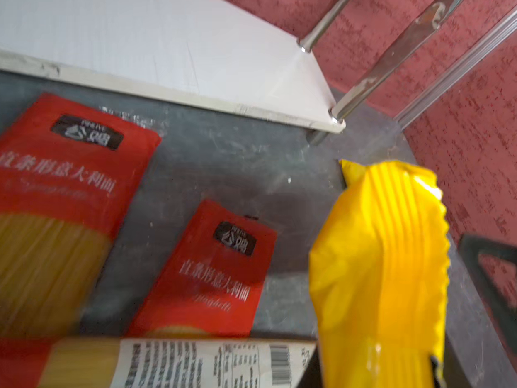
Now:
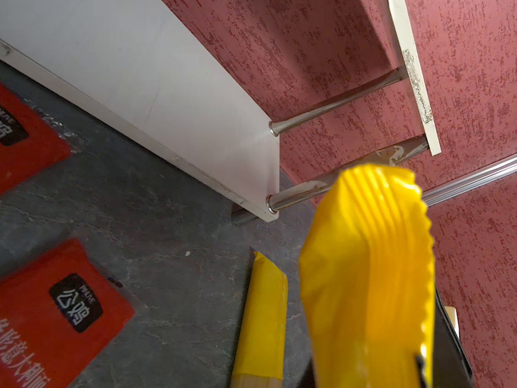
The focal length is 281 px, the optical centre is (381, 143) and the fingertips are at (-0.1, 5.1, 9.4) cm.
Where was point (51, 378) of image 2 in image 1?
[250, 286]
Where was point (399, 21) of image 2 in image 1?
out of view
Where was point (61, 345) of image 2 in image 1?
[243, 267]
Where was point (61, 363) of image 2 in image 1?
[250, 276]
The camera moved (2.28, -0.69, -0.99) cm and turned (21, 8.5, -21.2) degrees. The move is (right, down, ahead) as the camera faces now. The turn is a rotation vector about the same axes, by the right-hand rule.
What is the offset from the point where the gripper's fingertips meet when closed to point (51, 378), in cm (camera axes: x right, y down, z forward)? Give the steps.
In image 1: (250, 286)
Lens distortion: small
With the camera's turn undone = (250, 286) rotated by (-21, -8.5, 21.2) degrees = (57, 379)
Shift in x = 57 - 51 = 6 px, too small to triangulate
Estimated depth ≈ 19.4 cm
Right of the camera ≈ -22.9 cm
Down from the camera ≈ 15.3 cm
Offset = (right, down, depth) - fingertips = (-22.9, 15.3, 19.4) - (-0.1, 5.1, 9.4) = (-22.8, 10.2, 10.0) cm
Between the fingers? no
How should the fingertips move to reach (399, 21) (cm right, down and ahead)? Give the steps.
In image 1: out of view, so can't triangulate
Estimated depth ≈ 25.5 cm
Right of the camera ≈ 1.6 cm
Down from the camera ≈ -10.4 cm
Offset = (right, down, depth) - fingertips = (1.6, -10.4, 25.5) - (-0.1, 5.1, 9.4) = (1.7, -15.5, 16.1) cm
Between the fingers? no
